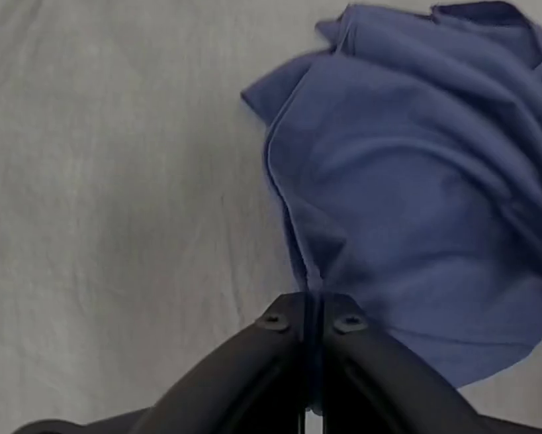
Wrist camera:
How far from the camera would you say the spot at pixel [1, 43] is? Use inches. 7.5 in.
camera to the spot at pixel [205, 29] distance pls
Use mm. 212 mm.
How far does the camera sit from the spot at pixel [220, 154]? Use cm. 18.7 cm.
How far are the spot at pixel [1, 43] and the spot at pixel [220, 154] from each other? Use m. 0.173 m.
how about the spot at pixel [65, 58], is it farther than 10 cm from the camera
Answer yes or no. Yes.
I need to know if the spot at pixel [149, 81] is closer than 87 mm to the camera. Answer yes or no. No.
